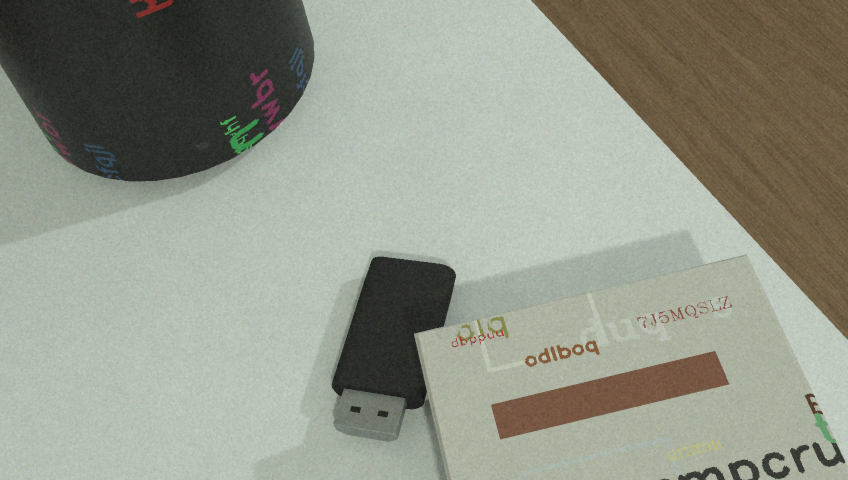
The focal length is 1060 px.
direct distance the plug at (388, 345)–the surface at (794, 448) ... 8.8cm
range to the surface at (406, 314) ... 23.9cm
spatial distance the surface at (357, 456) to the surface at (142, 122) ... 9.7cm
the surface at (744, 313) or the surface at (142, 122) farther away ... the surface at (142, 122)
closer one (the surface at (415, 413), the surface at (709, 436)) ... the surface at (709, 436)
